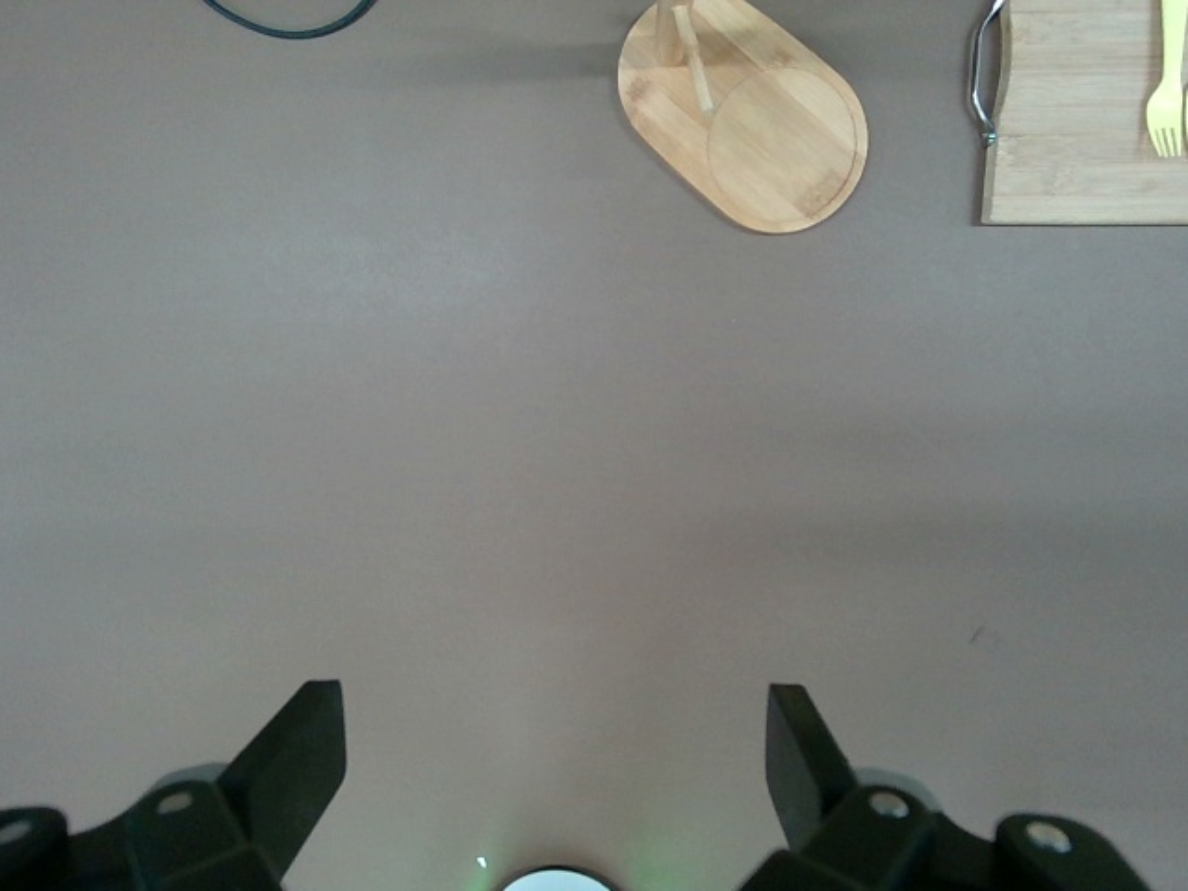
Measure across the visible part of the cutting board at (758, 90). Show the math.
True size ≈ 13.6 cm
Opposite edges: (683, 177), (800, 42)
Size in pixels = √((800 - 683)² + (177 - 42)²) = 179 px
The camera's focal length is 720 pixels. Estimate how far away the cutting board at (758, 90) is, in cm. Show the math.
Depth = focal length · true size / size in pixels = 720 · 13.6 / 179 = 54.7 cm
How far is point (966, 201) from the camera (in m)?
0.587
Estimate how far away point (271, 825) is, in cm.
12.0
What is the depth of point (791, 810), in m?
0.131
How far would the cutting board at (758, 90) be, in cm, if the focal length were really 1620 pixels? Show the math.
Depth = focal length · true size / size in pixels = 1620 · 13.6 / 179 = 123.1 cm
